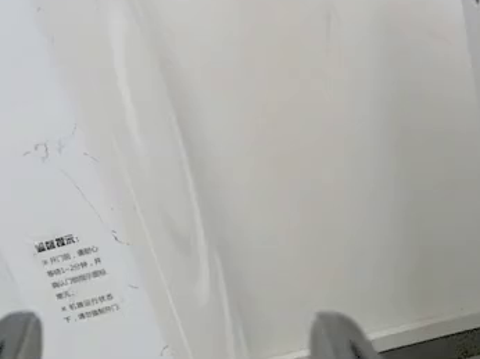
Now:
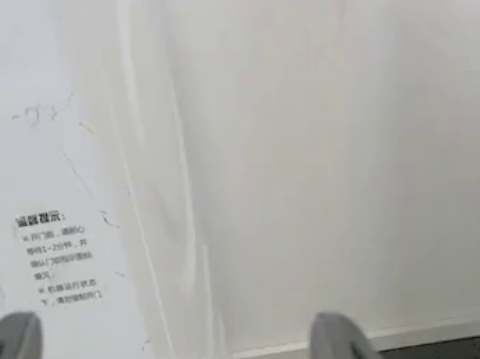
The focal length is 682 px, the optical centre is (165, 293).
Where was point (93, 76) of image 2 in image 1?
[93, 110]
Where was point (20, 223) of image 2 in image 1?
[38, 249]
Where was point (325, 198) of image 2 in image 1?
[330, 203]
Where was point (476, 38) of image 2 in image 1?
[461, 34]
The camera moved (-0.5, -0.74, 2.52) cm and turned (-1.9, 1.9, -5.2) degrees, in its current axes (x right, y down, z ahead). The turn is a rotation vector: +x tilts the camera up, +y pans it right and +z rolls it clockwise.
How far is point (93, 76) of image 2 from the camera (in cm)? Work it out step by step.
In image 1: (93, 110)
Lens distortion: small
Without the rotation = (93, 110) rotated by (1.9, -1.9, 5.2) degrees = (87, 78)
Parallax in x = 87 - 93 = -6 px, too small to triangulate
Depth ≈ 30.1 cm
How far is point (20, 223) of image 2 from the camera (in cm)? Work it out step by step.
In image 1: (38, 249)
Lens distortion: small
Without the rotation = (38, 249) rotated by (1.9, -1.9, 5.2) degrees = (20, 213)
Parallax in y = 213 - 223 = -10 px
Pixels from centre = 213 - 293 = -80 px
Depth = (focal length × move down - pixels from centre × move ahead) / parallax = (682 × (-0.74) - (-80) × 2.52) / (-10) = (-504.68 - (-201.6)) / (-10) = -303.08 / (-10) = 30.3 cm
